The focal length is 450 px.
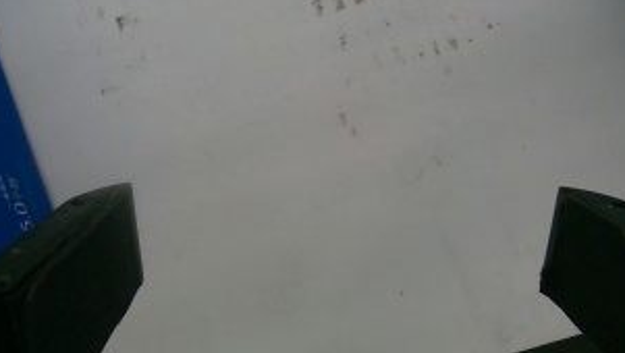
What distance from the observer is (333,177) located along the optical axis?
26.7 centimetres

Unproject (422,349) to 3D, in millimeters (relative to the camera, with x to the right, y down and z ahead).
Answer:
(65, 104, 272)

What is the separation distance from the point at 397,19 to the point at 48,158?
22.5cm

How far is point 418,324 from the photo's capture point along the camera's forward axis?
0.890ft

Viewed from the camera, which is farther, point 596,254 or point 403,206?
point 403,206

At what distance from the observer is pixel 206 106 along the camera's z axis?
26.5 cm

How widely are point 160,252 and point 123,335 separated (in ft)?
0.188

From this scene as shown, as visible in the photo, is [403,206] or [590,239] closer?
[590,239]

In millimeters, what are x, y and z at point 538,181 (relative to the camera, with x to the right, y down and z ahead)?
(131, 3, 267)

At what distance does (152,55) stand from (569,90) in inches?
9.63

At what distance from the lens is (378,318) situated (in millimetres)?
271

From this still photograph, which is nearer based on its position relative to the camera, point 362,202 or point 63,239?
point 63,239

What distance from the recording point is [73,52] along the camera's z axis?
0.866 feet

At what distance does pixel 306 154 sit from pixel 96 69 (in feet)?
0.446

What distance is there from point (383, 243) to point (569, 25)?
165 millimetres

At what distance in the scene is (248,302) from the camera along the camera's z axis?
27.1 cm

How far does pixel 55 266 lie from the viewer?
2.55 inches

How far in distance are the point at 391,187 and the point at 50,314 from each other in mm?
221

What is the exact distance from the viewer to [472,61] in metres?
0.263

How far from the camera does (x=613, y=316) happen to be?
0.078 m

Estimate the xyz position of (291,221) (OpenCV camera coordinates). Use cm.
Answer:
(-1.3, 2.6, 26.8)
